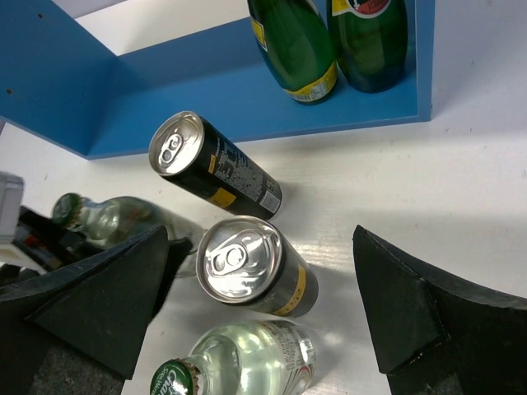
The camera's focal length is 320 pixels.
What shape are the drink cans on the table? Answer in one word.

Cylindrical

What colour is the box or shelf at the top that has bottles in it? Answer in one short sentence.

It is blue.

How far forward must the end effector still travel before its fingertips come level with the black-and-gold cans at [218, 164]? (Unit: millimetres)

approximately 99 millimetres

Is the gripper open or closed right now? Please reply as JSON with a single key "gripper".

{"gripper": "open"}

